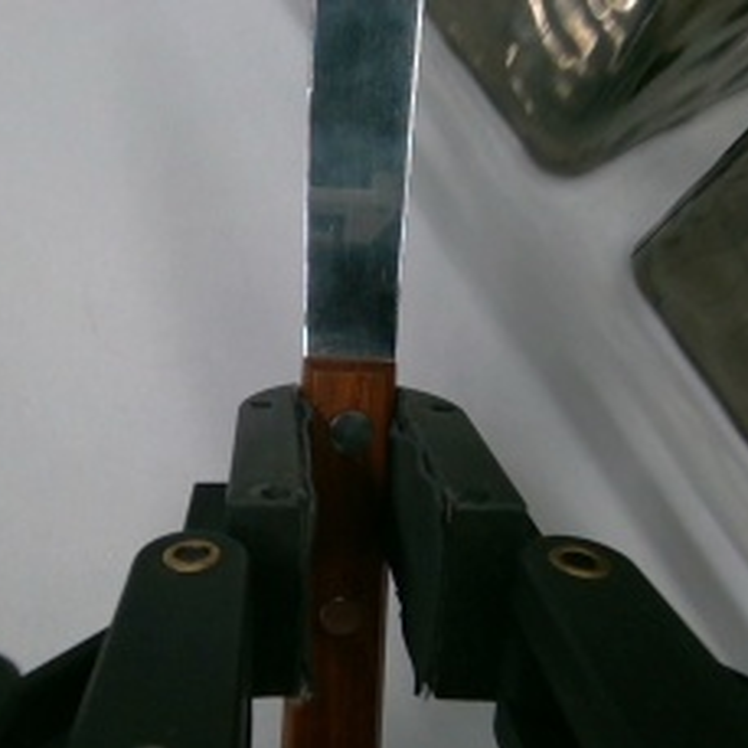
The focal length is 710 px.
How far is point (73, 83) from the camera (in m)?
0.18
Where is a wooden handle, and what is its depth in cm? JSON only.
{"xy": [347, 387], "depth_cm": 9.4}
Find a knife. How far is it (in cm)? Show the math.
Position in the image: (357, 99)
Edge pixels: (300, 388), (392, 394)
Size in pixels = sqrt((392 - 300)^2 + (394 - 388)^2) = 92 px
Real size: about 1.2 cm
Distance from the camera = focal length * real size / size in pixels = 710 * 1.2 / 92 = 9.3 cm
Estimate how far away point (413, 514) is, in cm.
8.4
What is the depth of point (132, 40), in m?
0.19
